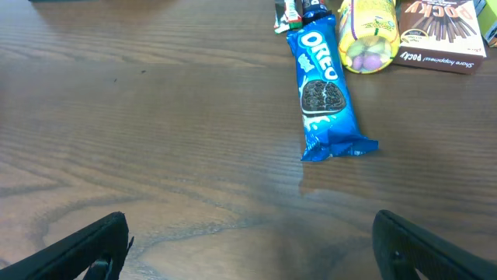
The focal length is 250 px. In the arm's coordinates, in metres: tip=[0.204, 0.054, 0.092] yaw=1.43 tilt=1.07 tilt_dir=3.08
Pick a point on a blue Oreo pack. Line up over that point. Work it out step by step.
Blue Oreo pack: pixel (335, 139)
Spot straight below the gripper: (267, 274)
Error right in the image ≈ 0.060 m
Error up in the image ≈ 0.089 m
Image right, in the arm's axes = (cos(yaw), sin(yaw)) = (cos(1.43), sin(1.43)) = (0.140, 0.990)
Image up, in the arm's axes = (-sin(yaw), cos(yaw)) = (-0.990, 0.140)
Move = error right · image right + error up · image up = 0.060 · (0.140, 0.990) + 0.089 · (-0.990, 0.140) = (-0.080, 0.072) m
Goal = tip + move = (0.204, 0.054) + (-0.080, 0.072) = (0.124, 0.126) m
Distance to move = √((-0.080)² + 0.072²) = 0.108 m
Lined up already (within 0.02 m)? 0.108 ≥ 0.02, so no
